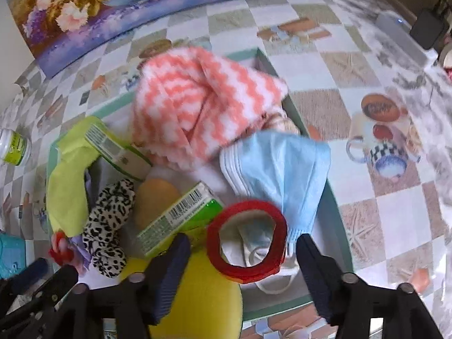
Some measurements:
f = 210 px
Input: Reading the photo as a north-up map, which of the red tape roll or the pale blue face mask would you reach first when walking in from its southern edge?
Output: the red tape roll
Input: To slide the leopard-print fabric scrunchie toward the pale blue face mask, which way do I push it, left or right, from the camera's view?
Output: right
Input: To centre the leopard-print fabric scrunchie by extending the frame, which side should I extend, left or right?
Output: left
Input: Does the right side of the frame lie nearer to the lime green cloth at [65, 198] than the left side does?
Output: no
